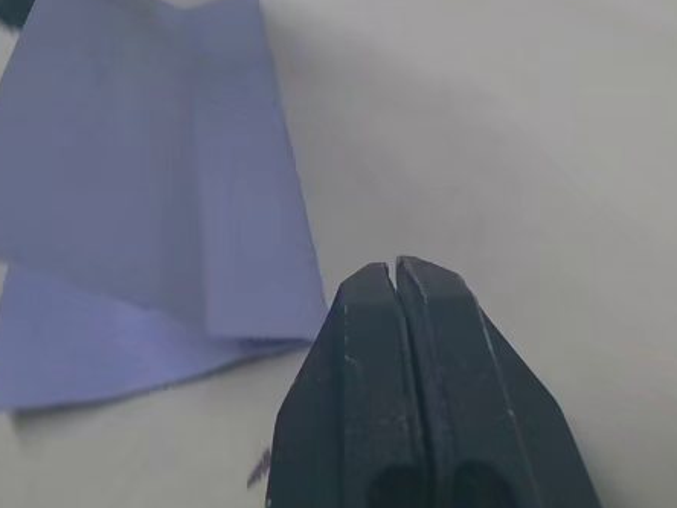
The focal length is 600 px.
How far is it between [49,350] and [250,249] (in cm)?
4.7

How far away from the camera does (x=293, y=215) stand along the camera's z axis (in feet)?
0.45

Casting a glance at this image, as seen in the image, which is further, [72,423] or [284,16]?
[284,16]

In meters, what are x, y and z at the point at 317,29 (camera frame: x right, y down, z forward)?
(-0.006, -0.069, 0.180)

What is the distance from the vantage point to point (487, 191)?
0.13 metres

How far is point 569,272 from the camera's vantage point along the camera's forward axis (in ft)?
0.39

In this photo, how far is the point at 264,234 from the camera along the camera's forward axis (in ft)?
0.44

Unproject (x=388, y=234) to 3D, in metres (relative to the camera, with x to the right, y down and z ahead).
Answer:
(0.011, -0.004, 0.131)

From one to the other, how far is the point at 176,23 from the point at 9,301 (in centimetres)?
9.8

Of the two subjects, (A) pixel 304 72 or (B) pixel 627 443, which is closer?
(B) pixel 627 443

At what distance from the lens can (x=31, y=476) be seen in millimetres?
112

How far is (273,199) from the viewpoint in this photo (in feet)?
0.46

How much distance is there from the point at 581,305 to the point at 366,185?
5.4 centimetres

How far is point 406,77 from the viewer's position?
16.1 centimetres

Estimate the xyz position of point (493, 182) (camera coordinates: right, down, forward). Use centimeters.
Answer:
(3.5, -1.6, 13.5)

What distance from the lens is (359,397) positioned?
2.51 inches

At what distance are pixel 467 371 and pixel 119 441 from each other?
0.249 feet

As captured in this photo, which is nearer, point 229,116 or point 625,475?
point 625,475

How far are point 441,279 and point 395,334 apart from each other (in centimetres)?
1.4

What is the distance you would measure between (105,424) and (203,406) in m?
0.02

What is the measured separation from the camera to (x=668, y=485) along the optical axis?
0.312ft
